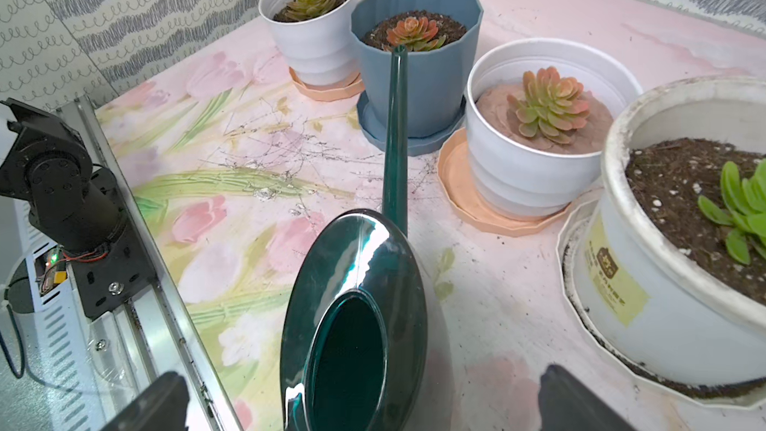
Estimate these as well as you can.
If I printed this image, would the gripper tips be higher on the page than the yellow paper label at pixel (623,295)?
no

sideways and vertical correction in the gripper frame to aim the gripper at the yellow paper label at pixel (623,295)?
174 millimeters right, then 85 millimeters down

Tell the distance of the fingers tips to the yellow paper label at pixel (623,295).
approx. 229 millimeters

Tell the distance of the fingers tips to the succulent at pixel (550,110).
approx. 270 millimeters

